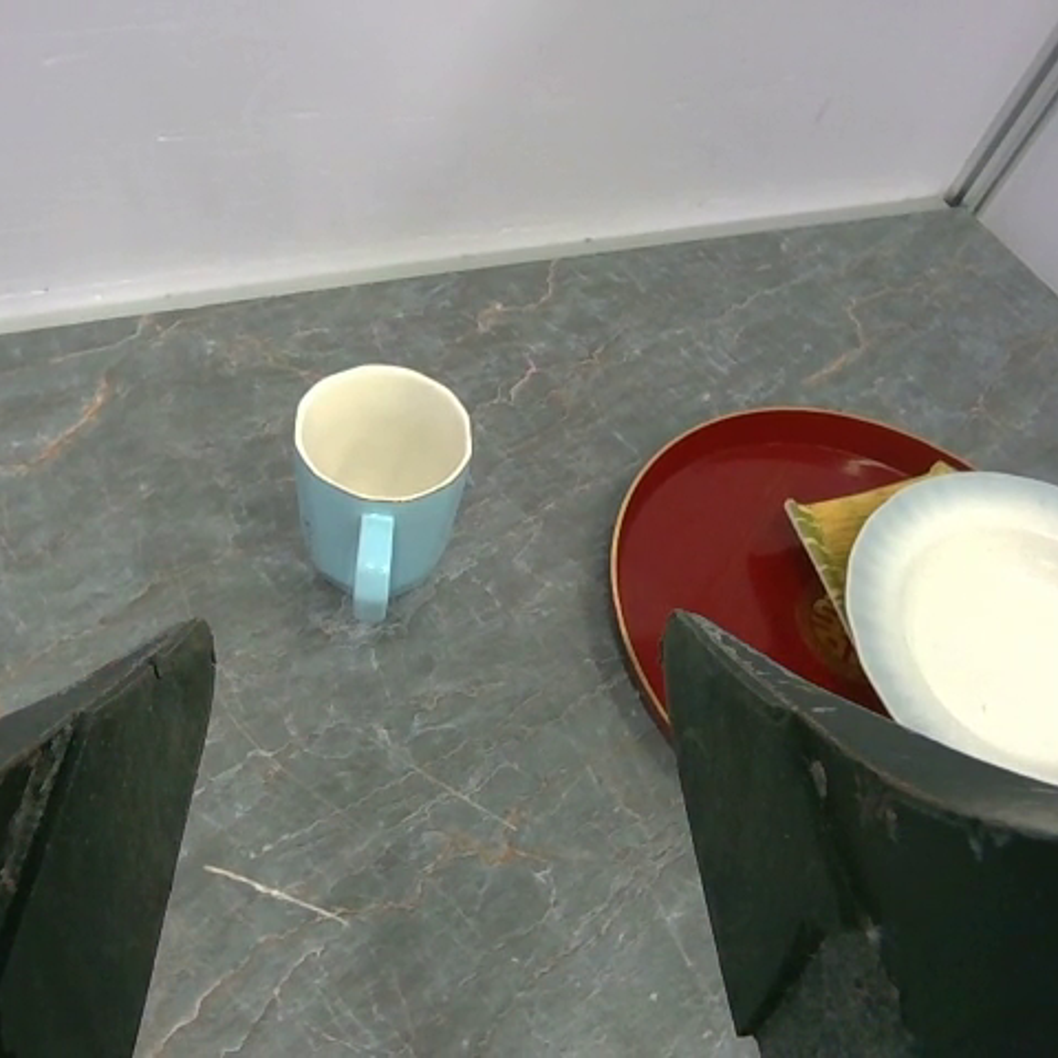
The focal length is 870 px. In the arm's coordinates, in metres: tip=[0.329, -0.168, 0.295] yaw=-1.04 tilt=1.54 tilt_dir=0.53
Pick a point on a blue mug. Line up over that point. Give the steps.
Blue mug: pixel (380, 430)
Going straight down, the gripper lands at: (376, 972)
Gap right in the picture ≈ -0.014 m
Gap up in the picture ≈ 0.230 m
Picture right, in the arm's axes = (cos(yaw), sin(yaw)) = (cos(-1.04), sin(-1.04)) = (0.506, -0.862)
Picture up, in the arm's axes = (-sin(yaw), cos(yaw)) = (0.862, 0.506)
Move = gap right × picture right + gap up × picture up = -0.014 × (0.506, -0.862) + 0.230 × (0.862, 0.506) = (0.191, 0.128) m
Goal = tip + move = (0.329, -0.168) + (0.191, 0.128) = (0.520, -0.040) m
Length of the move = √(0.191² + 0.128²) = 0.230 m
Lined up before the move (within 0.02 m)? 0.230 ≥ 0.02, so no
